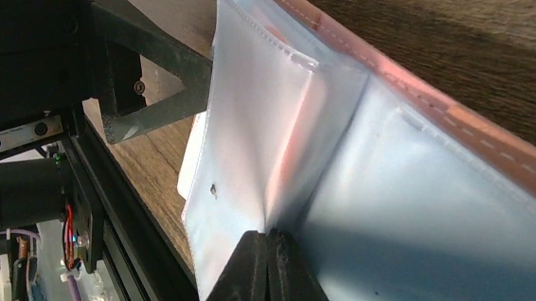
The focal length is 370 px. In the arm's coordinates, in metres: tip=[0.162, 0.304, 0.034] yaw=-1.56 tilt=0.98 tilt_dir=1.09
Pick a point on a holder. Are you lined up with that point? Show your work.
Holder: at (453, 125)
Where the gripper would land if it went straight down: (326, 236)
Error right in the image ≈ 0.040 m
Error up in the image ≈ 0.035 m
Image right, in the arm's axes = (cos(yaw), sin(yaw)) = (cos(-1.56), sin(-1.56)) = (0.011, -1.000)
Image up, in the arm's axes = (-sin(yaw), cos(yaw)) = (1.000, 0.011)
Move = error right · image right + error up · image up = 0.040 · (0.011, -1.000) + 0.035 · (1.000, 0.011) = (0.035, -0.040) m
New position = tip + move = (0.162, 0.304) + (0.035, -0.040) = (0.197, 0.264) m
Length of the move = √(0.035² + (-0.040)²) = 0.053 m
Lined up (within 0.02 m)? 0.053 ≥ 0.02, so no
